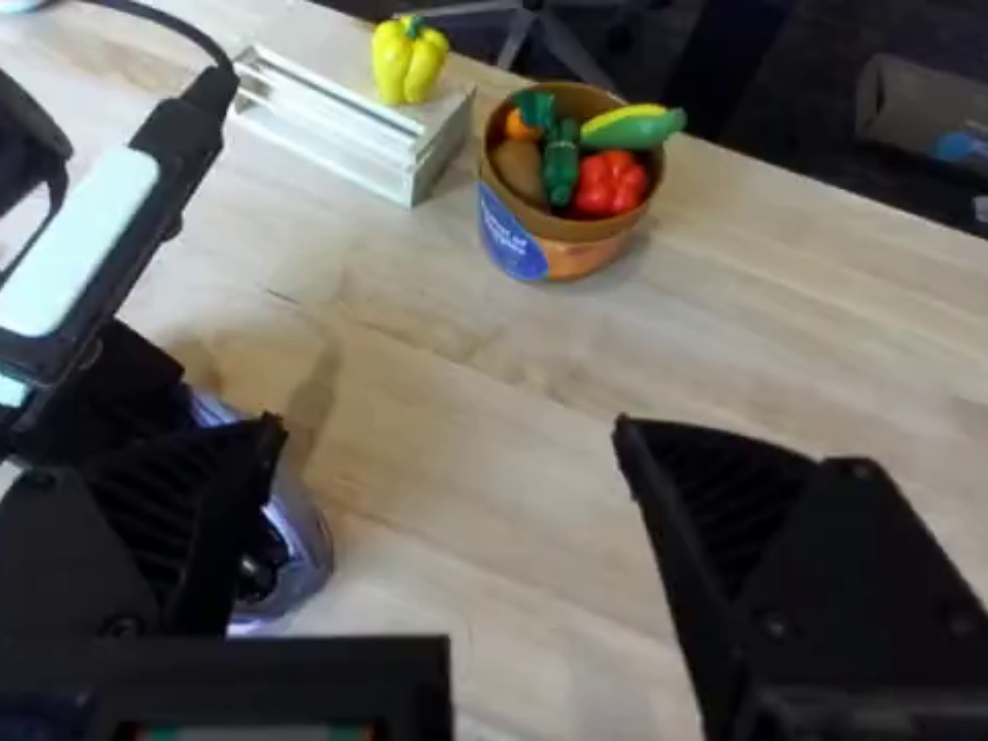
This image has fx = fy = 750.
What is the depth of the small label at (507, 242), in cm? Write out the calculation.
Physical span ≈ 7.0 cm
Edges: (480, 208), (537, 279)
Span in the image = √((537 - 480)² + (279 - 208)²) = 91 px
Depth = focal length × physical span / span in the image = 750 × 7.0 / 91 = 57.7 cm
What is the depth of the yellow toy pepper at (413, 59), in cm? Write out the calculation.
Physical span ≈ 5.5 cm
Edges: (373, 59), (445, 59)
Span in the image = 445 - 373 = 72 px
Depth = focal length × physical span / span in the image = 750 × 5.5 / 72 = 57.3 cm
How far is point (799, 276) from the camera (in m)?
0.64
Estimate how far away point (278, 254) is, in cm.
60.1
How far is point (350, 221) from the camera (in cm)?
62.2
